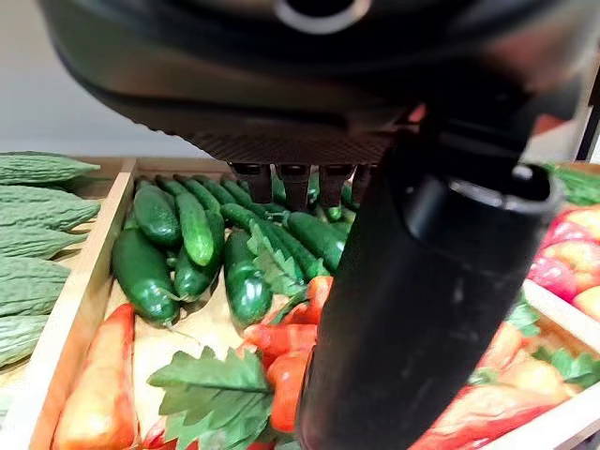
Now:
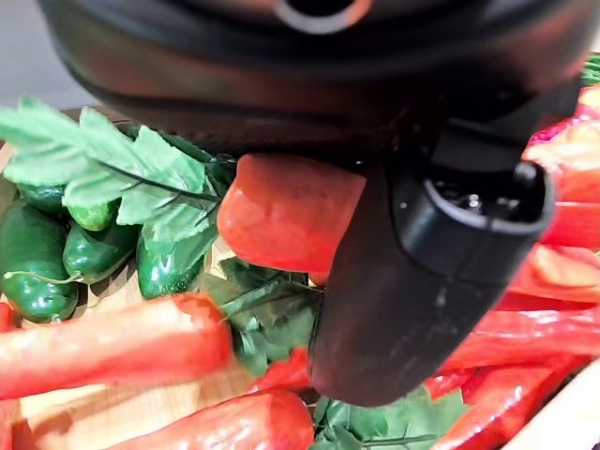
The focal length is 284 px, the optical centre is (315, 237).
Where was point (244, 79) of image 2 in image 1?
on the gripper
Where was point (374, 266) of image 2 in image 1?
on the gripper
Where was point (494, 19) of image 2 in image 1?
on the gripper
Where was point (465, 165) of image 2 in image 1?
on the gripper
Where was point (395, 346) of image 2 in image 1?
on the gripper
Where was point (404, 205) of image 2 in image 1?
on the gripper
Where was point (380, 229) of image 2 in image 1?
on the gripper
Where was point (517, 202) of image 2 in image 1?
on the gripper
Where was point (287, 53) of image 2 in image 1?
on the gripper
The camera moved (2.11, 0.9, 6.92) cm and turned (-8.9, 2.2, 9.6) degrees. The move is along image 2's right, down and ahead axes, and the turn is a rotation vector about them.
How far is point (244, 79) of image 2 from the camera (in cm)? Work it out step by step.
Same point in image 1: it moves with the camera, so can't triangulate
Depth: about 4.8 cm
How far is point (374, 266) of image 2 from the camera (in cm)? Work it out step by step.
Same point in image 1: it moves with the camera, so can't triangulate
Depth: about 6.1 cm
